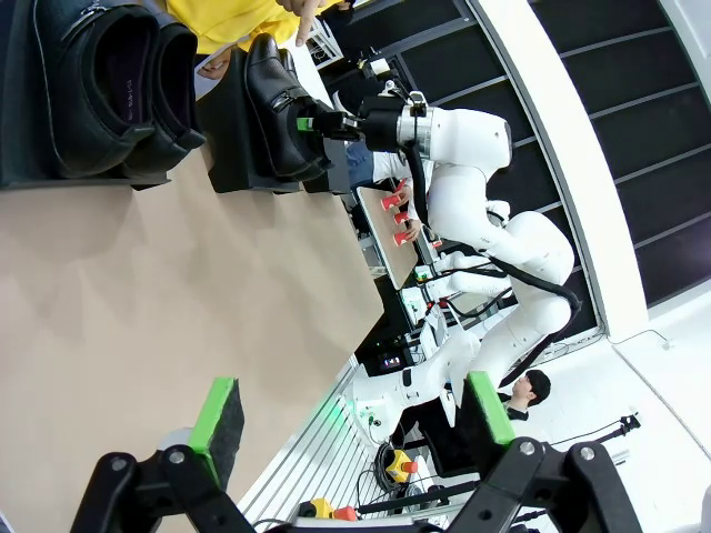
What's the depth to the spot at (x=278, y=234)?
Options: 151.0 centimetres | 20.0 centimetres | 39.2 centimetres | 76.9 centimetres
76.9 centimetres
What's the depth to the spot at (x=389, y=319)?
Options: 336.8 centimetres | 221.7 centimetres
221.7 centimetres
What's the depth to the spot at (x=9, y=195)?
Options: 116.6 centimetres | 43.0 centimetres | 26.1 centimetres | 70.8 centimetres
26.1 centimetres
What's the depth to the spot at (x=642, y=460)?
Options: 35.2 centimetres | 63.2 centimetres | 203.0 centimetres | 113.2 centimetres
203.0 centimetres
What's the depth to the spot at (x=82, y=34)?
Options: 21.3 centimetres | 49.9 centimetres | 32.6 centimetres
21.3 centimetres
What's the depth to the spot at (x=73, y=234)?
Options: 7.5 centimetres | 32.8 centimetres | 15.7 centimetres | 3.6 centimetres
32.8 centimetres
